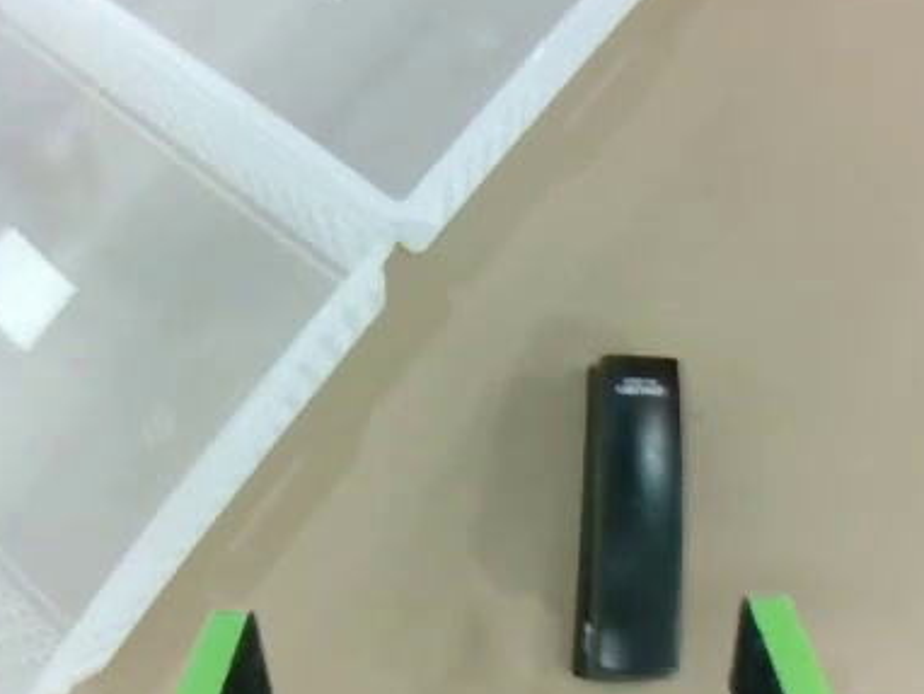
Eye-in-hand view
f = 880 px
[request] Where along the depth axis is the stapler, counting from the camera? Give it in cm. Return JSON.
[reply] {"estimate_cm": 27.6}
[request] Report the longest visible dimension of the stapler. Give it in cm. Return JSON.
[reply] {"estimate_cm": 11.1}
[request] Determine the physical width of the stapler. Give it in cm. Return JSON.
[reply] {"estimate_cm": 3.3}
